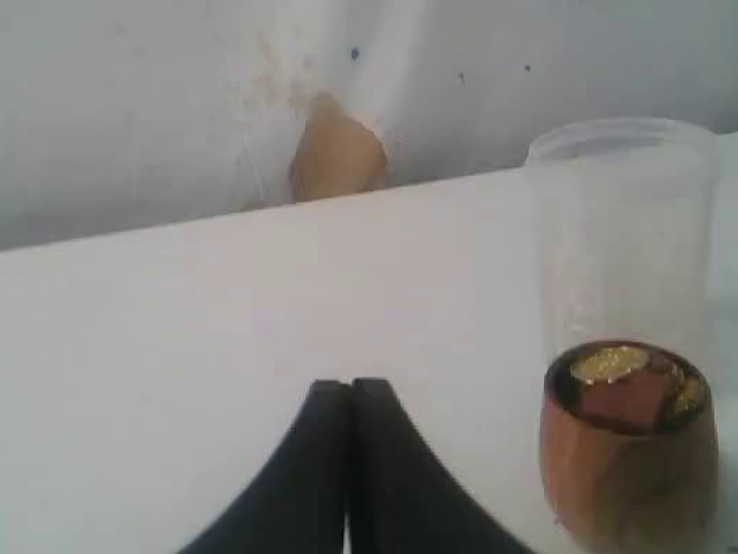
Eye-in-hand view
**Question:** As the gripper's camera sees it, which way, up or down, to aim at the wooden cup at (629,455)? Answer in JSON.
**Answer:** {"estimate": "down"}

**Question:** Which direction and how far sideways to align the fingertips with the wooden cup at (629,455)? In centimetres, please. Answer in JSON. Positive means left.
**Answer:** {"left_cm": -11.7}

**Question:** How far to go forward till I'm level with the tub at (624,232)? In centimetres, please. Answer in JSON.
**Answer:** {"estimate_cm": 22.5}

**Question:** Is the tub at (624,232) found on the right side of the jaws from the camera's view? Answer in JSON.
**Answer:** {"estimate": true}

